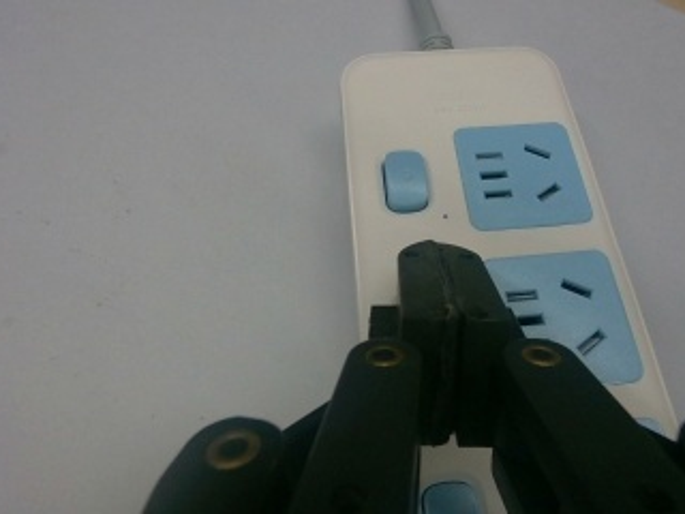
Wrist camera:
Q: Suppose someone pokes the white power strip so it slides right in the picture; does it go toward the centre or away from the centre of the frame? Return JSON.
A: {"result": "away from the centre"}
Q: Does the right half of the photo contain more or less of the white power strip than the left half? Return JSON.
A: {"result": "more"}
